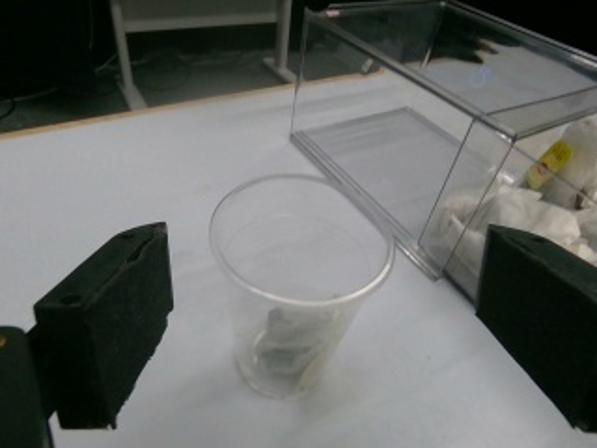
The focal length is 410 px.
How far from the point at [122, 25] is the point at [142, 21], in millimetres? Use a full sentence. In the real scene, the point at [142, 21] and the point at [122, 25] are separated by 91 mm, point to point.
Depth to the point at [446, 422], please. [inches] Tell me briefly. The point at [446, 422] sits 8.0 in from the camera.
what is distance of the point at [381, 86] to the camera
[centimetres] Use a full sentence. From where the picture was taken, the point at [381, 86] is about 25.6 cm away.
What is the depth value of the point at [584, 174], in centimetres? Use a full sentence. The point at [584, 174] has a depth from the camera of 25.4 cm.
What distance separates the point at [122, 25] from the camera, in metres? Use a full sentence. In this image, the depth of the point at [122, 25] is roughly 1.470 m.
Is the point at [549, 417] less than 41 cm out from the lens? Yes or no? Yes.
